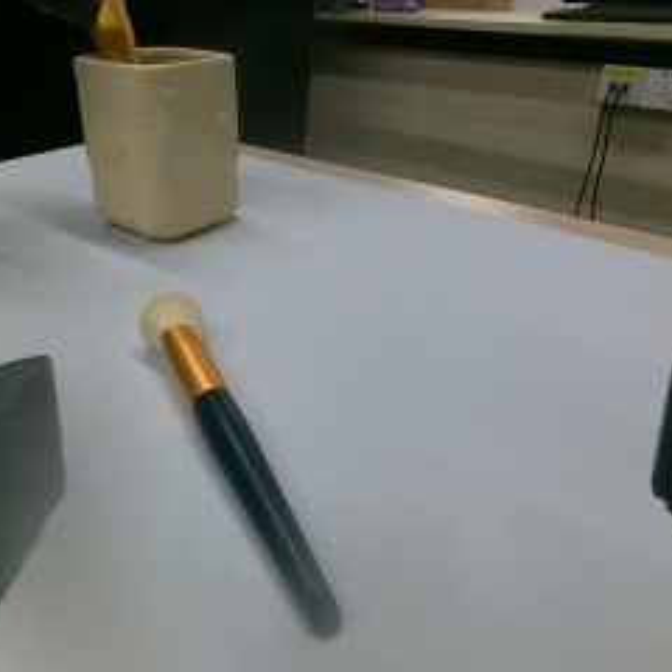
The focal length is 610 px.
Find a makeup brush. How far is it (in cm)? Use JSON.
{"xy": [172, 315], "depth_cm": 26.8}
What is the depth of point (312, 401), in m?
0.251
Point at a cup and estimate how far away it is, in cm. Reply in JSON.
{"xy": [155, 105], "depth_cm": 35.1}
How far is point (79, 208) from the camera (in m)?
0.458
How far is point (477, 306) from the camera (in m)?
0.324
